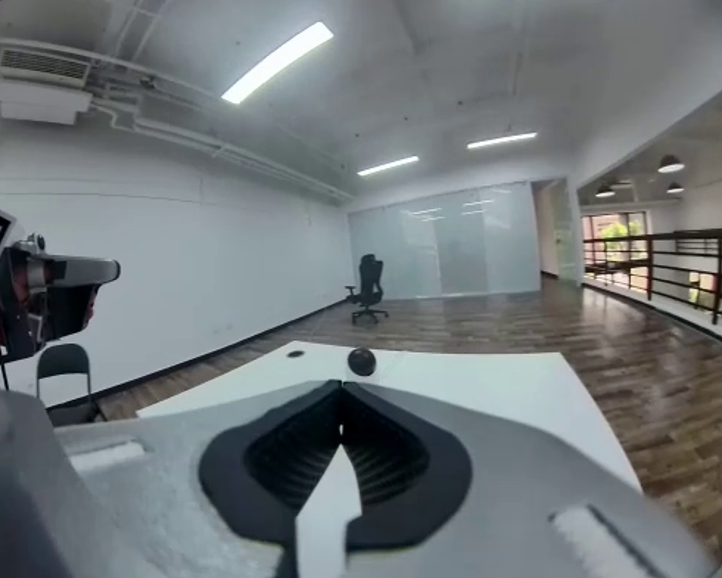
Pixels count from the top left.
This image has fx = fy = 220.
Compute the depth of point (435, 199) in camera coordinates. About 14.3 feet.
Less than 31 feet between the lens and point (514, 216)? Yep.
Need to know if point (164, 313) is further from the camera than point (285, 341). Nope.
